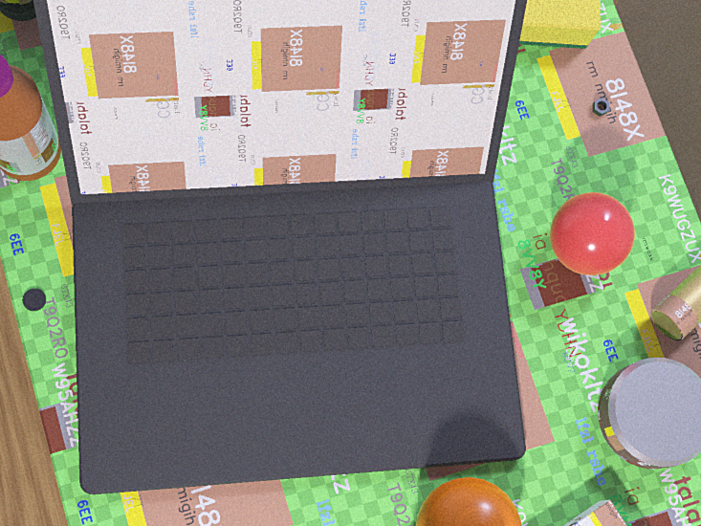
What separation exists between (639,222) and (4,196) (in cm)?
52.3

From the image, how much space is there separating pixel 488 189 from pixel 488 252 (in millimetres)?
53

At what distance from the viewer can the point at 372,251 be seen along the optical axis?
2.903ft

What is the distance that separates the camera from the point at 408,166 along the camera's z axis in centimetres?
88.7

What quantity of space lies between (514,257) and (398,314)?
113 millimetres

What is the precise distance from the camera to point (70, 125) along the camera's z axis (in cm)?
81.5

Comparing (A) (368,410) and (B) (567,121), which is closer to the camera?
(A) (368,410)

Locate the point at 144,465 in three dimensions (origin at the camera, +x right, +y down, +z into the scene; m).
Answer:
(-0.155, 0.152, 0.826)

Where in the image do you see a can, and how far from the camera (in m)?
(656,413), 0.853 m

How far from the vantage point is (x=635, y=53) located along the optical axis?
1.540m

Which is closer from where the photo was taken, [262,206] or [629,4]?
[262,206]

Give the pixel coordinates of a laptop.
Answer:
(285, 224)

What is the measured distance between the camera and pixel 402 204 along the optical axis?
89.8cm

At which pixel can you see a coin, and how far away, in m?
(33, 299), 0.858 m

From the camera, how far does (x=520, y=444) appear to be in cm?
85.9

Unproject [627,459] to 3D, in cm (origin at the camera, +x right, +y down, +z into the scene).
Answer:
(21.8, 15.4, 86.5)

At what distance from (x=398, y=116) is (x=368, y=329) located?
0.169m

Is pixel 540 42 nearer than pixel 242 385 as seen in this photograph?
No

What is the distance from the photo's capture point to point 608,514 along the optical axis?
32.98 inches

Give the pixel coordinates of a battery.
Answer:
[689, 302]

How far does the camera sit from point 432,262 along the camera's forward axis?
88.9cm
